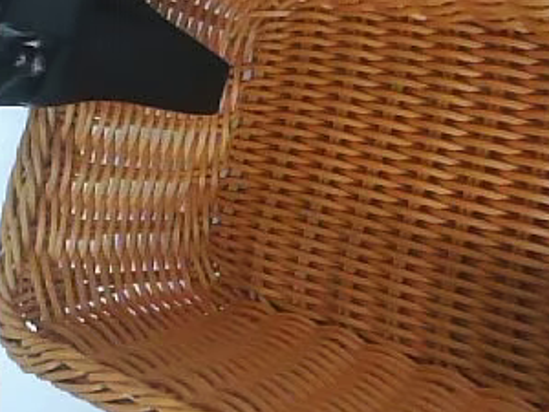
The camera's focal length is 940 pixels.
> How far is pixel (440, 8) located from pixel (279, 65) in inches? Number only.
3.1
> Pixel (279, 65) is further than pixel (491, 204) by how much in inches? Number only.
2.7
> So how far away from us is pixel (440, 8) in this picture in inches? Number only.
13.0
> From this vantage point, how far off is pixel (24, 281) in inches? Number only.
13.6
